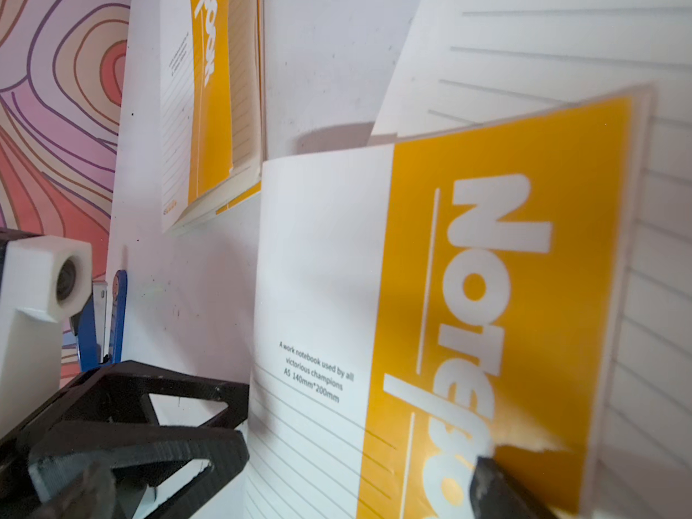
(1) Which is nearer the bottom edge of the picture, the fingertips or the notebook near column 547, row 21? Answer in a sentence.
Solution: The fingertips are nearer the bottom of the picture than the notebook near column 547, row 21.
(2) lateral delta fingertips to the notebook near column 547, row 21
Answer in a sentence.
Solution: The left/right displacement of the notebook near column 547, row 21 relative to the tool tip is 0.063m to the right.
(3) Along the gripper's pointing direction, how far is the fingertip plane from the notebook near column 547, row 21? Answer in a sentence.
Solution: The along-axis distance from the fingertips to the notebook near column 547, row 21 works out to 0.050m.
